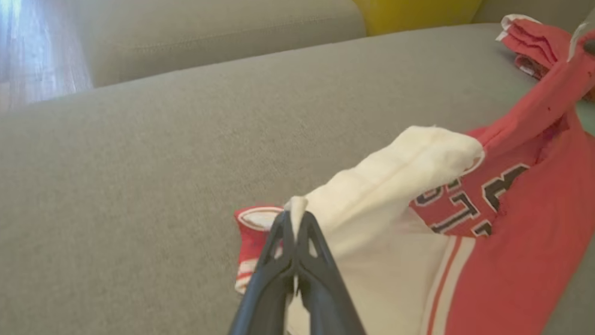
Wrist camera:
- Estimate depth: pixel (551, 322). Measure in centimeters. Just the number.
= 21.1
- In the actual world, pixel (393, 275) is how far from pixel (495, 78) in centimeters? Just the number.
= 35.8
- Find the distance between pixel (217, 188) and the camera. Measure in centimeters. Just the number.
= 24.1
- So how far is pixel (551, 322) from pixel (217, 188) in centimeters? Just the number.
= 28.5
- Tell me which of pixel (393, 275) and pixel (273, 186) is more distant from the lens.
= pixel (273, 186)
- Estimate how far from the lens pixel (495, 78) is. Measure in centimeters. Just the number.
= 41.6
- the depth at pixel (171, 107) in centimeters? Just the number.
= 31.4
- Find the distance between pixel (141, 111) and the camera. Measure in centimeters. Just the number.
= 30.7
